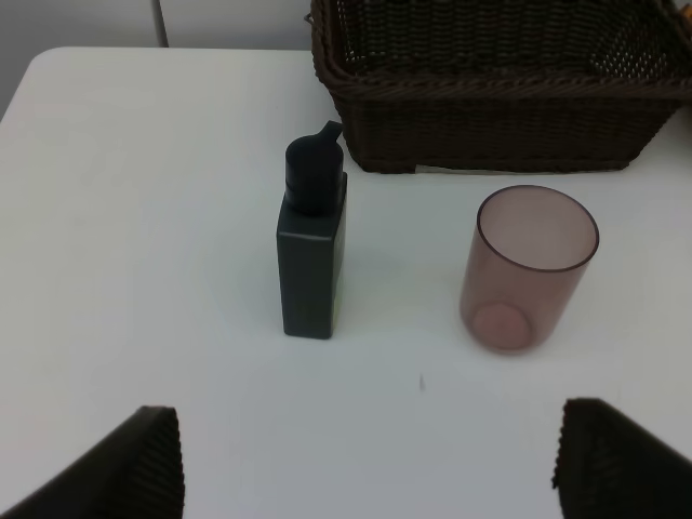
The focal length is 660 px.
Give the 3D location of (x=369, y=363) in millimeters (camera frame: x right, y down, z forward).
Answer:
(16, 71, 431)

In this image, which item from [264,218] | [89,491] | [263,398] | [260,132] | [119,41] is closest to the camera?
[89,491]

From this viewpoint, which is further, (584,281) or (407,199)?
(407,199)

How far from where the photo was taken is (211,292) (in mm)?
466

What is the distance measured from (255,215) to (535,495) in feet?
0.925

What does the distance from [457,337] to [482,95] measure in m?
0.169

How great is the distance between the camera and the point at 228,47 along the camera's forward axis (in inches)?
27.58

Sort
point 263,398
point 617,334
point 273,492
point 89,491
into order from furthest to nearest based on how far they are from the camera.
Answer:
1. point 617,334
2. point 263,398
3. point 273,492
4. point 89,491

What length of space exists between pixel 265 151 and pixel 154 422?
477 mm

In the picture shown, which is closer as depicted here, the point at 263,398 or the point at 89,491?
the point at 89,491

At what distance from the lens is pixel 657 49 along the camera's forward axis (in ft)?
1.782

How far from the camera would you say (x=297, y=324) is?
43.1 centimetres

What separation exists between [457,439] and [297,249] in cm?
15.1

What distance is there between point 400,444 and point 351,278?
0.130 metres

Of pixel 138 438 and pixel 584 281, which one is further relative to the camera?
pixel 584 281

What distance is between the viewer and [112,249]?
49.0 cm

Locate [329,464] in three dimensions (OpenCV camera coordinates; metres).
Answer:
(-0.009, 0.122, 0.386)

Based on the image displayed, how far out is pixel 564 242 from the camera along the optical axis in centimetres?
39.8

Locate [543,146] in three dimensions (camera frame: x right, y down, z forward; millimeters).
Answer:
(156, -87, 522)

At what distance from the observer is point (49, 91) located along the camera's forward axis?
2.011 feet

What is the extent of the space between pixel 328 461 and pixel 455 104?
26.3 cm

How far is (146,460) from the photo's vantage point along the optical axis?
0.332ft

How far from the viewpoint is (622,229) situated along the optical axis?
51.4 centimetres
